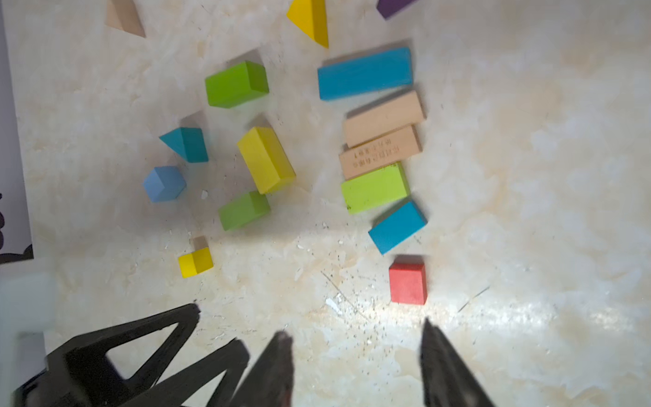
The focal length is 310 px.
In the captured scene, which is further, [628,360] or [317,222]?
[317,222]

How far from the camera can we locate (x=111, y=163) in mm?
495

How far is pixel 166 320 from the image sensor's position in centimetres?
26.9

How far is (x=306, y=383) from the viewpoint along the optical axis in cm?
36.9

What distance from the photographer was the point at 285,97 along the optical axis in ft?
1.103

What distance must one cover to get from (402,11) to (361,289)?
0.251 m

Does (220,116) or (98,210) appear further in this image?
(98,210)

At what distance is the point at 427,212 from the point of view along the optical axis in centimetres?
28.0

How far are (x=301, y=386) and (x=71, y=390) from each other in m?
0.228

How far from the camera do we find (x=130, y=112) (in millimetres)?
461

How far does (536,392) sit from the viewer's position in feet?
0.838

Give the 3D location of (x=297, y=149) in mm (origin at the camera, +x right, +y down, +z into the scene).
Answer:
(-29, -56, 337)

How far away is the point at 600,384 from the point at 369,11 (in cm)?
34.8

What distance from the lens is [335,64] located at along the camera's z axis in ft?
0.942

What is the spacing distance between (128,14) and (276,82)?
24.7 cm

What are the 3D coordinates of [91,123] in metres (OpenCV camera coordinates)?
(-0.354, -0.117, 0.507)

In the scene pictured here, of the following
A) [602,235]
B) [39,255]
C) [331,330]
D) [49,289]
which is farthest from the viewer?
[39,255]

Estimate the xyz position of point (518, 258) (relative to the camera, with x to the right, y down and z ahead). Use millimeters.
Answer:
(160, 42, 248)

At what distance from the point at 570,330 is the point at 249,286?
0.321 m

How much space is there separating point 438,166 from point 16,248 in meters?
0.792

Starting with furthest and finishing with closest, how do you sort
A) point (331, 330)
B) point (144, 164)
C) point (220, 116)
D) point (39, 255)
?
point (39, 255) > point (144, 164) > point (220, 116) > point (331, 330)

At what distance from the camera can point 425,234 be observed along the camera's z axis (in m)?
0.283

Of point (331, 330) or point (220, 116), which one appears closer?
point (331, 330)
